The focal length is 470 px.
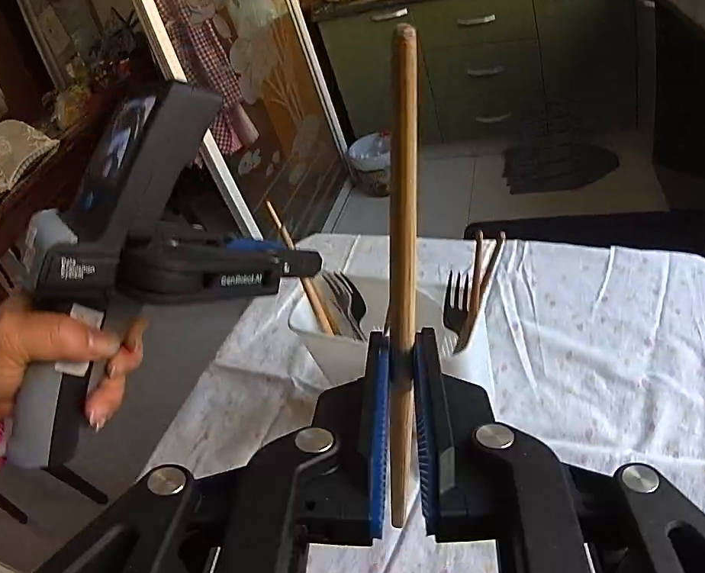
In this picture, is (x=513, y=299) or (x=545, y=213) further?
(x=545, y=213)

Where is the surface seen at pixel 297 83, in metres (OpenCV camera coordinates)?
(-0.222, -0.765, 1.667)

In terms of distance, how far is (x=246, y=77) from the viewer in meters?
1.366

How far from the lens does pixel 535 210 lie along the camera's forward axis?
1649 millimetres

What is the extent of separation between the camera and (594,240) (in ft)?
4.690

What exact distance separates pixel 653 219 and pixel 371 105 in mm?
1256

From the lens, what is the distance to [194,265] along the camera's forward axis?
204mm

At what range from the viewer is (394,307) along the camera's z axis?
130 mm

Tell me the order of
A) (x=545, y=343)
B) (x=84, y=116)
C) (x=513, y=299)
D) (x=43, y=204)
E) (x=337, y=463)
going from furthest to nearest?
(x=84, y=116)
(x=43, y=204)
(x=513, y=299)
(x=545, y=343)
(x=337, y=463)

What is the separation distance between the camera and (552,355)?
0.439m

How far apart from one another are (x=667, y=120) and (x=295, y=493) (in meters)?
1.626

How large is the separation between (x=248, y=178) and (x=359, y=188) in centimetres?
79.3

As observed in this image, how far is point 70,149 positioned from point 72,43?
6.186 ft

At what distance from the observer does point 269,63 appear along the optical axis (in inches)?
58.38

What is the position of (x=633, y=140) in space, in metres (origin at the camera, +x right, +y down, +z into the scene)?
(1.198, -0.605, 1.678)

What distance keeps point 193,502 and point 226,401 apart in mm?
484

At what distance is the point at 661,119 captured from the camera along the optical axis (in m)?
1.277

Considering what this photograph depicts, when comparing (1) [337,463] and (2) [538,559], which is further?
(1) [337,463]

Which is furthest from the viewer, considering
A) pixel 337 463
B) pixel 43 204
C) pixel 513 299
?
pixel 43 204

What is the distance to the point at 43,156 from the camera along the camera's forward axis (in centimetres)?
164.1

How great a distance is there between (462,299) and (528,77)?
65.90 inches

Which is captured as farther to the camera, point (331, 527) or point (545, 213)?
point (545, 213)

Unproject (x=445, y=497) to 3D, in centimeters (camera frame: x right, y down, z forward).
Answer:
(1.5, 3.7, 7.4)
